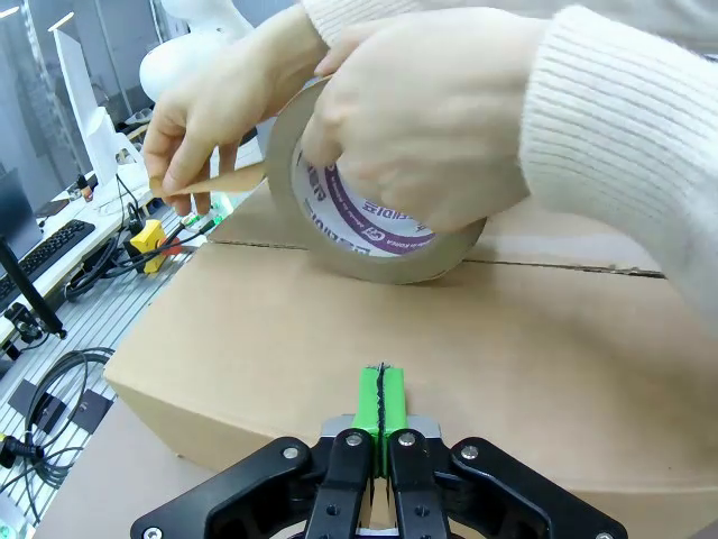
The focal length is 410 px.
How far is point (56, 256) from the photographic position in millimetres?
729

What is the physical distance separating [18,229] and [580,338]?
46.37 inches

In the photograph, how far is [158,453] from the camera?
270 millimetres

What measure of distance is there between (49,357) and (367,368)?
73.3 centimetres

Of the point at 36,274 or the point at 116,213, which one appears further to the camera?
the point at 116,213

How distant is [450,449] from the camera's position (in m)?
0.10

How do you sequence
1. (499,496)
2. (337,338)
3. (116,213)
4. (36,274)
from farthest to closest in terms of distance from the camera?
(116,213)
(36,274)
(337,338)
(499,496)

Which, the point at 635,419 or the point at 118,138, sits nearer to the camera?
the point at 635,419

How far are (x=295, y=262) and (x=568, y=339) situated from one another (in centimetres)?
15.2

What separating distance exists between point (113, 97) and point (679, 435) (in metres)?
3.73

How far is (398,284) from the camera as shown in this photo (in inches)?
8.26

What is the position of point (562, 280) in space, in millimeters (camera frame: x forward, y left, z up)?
(192, -104, 0)

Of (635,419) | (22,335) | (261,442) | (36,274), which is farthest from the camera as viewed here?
(36,274)

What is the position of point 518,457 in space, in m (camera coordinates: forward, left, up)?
(0.121, -0.054, -0.060)

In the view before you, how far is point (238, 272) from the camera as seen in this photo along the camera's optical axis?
0.24m

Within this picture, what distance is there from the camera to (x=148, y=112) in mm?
2705

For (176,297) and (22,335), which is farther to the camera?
(22,335)

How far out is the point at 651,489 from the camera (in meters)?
0.10

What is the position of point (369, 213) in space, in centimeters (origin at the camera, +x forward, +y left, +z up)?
(22.9, -0.5, 3.7)

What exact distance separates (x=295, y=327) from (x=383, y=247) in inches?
2.47

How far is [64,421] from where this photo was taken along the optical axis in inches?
18.43

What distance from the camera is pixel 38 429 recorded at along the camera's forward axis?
0.45 metres

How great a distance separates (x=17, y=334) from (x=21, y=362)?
6.1 centimetres
